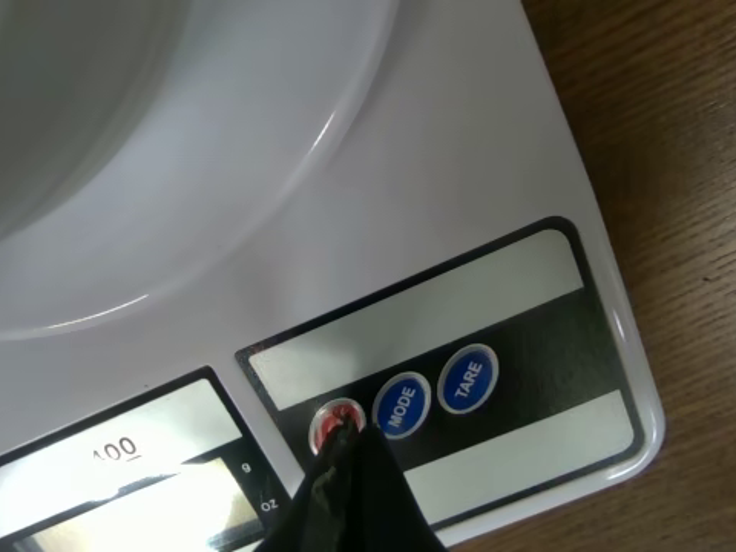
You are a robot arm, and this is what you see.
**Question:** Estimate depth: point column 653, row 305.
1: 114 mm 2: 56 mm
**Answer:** 1: 114 mm

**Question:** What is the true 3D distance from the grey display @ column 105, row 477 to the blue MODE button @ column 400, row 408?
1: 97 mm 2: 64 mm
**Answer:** 2: 64 mm

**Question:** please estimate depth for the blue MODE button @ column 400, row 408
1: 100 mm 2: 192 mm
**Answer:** 1: 100 mm

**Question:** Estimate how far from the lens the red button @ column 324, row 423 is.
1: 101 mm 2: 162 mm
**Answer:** 1: 101 mm

